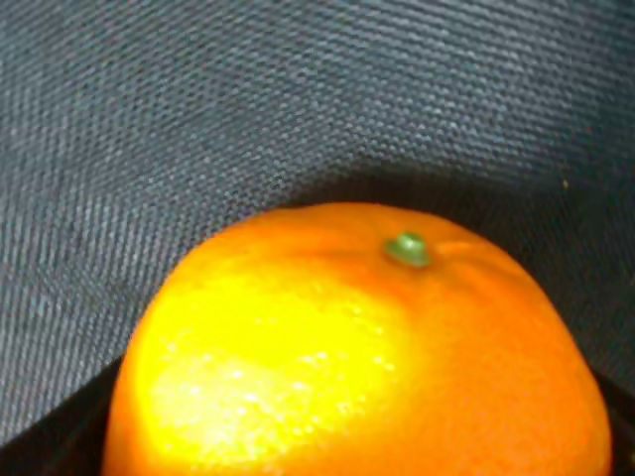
Prompt: Compute the depth of the spot at (38, 139) in camera coordinates.
A. 0.03 m
B. 0.06 m
C. 0.26 m
D. 0.13 m
Response: D

Prompt: More than 0.05 m between the camera and the spot at (320, 66)?
A. No
B. Yes
Response: B

Prompt: How far back from the lens is the spot at (318, 129)?
A. 0.12 m
B. 0.19 m
C. 0.08 m
D. 0.05 m
Response: A

Prompt: The spot at (174, 220) is how far from the camera?
A. 0.13 m
B. 0.07 m
C. 0.03 m
Response: A

Prompt: Tell me the distance from the camera to the spot at (254, 89).
A. 0.22 m
B. 0.12 m
Response: B

Prompt: Report the depth value at the spot at (367, 176).
A. 0.06 m
B. 0.01 m
C. 0.13 m
D. 0.03 m
Response: C

